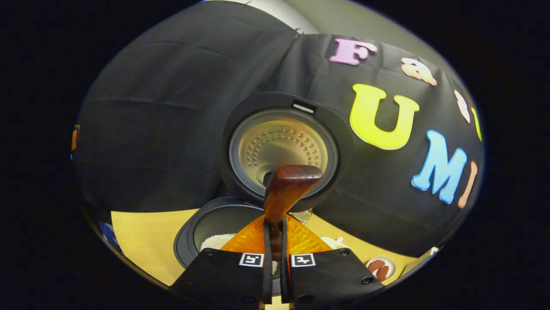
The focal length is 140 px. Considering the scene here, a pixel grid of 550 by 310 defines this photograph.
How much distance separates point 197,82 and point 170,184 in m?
0.787

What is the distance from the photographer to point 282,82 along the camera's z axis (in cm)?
92.0

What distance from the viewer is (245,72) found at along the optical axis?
0.875 m

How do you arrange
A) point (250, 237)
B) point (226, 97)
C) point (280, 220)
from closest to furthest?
1. point (250, 237)
2. point (280, 220)
3. point (226, 97)

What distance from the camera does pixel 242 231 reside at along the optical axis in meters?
0.100

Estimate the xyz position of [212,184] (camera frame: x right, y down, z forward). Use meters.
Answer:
(-0.489, 0.236, 0.972)

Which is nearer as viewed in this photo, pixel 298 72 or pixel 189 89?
pixel 189 89

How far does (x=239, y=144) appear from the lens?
0.220m

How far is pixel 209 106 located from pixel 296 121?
0.828m

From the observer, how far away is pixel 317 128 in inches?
7.63

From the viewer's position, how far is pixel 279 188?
0.089 metres

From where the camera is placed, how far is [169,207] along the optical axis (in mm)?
726

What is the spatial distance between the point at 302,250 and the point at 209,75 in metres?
1.046

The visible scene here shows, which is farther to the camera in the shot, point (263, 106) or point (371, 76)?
point (371, 76)

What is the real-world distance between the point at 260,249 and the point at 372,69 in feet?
3.634

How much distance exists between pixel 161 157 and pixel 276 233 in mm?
893

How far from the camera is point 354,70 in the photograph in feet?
2.101

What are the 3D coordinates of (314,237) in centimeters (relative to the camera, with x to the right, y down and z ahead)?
(3.1, 7.4, 9.1)

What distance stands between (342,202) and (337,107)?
0.598 metres

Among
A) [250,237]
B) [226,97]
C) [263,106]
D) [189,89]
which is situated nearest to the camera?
[250,237]

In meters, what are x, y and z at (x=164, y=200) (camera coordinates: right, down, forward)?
(-0.793, 0.347, 0.687)

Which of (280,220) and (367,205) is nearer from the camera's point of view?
(280,220)

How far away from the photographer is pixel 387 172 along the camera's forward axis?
459 millimetres
